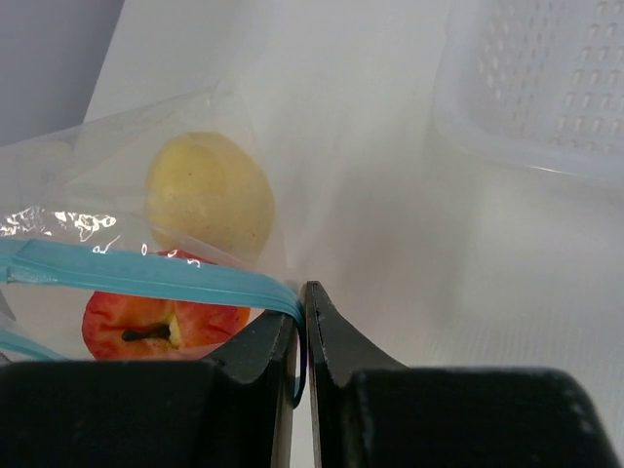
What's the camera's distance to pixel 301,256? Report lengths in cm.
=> Pixel 301,256 sits 32.5 centimetres from the camera.
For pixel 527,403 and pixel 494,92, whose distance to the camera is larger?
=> Between pixel 527,403 and pixel 494,92, the object deeper in the scene is pixel 494,92.
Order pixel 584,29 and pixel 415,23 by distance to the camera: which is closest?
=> Checking pixel 584,29 against pixel 415,23, the one with less depth is pixel 584,29.
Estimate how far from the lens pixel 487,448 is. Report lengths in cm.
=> From where the picture was taken, pixel 487,448 is about 3.0 centimetres away.
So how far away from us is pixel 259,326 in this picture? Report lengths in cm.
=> In this image, the depth of pixel 259,326 is roughly 9.8 centimetres.
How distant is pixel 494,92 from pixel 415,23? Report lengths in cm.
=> Between pixel 415,23 and pixel 494,92, the distance is 9.8 centimetres.
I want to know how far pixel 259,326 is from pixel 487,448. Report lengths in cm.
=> Pixel 487,448 lies at a distance from pixel 259,326 of about 7.4 centimetres.
